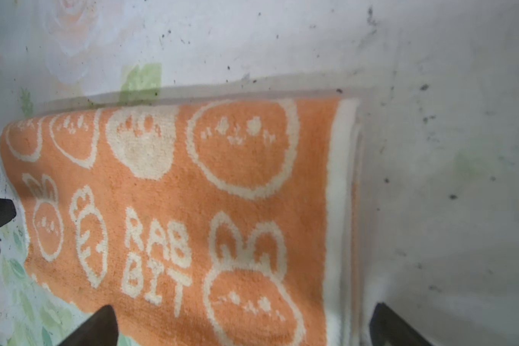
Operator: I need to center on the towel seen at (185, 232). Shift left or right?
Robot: left
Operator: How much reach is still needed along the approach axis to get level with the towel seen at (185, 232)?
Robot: roughly 40 millimeters
